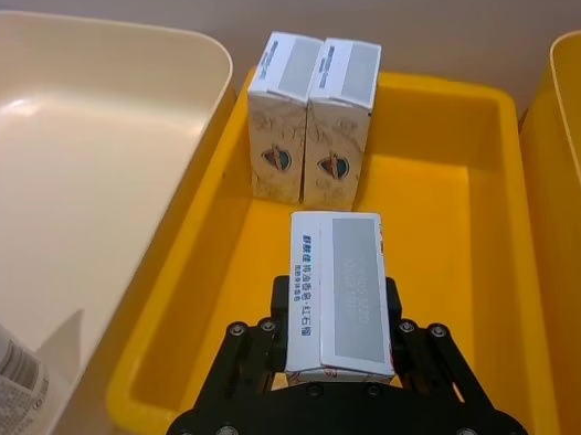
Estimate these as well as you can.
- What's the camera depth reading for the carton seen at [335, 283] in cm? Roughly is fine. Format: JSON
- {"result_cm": 15}
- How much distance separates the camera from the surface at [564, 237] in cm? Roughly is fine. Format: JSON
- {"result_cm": 19}
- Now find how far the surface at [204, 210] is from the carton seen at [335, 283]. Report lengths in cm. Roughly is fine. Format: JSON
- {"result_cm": 11}
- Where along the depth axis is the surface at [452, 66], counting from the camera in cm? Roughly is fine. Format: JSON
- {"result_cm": 29}
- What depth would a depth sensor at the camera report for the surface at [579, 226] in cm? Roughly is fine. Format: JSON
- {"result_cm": 18}
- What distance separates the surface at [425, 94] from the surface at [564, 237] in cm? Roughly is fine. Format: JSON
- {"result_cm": 14}
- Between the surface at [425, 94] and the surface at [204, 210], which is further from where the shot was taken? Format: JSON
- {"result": "surface at [425, 94]"}
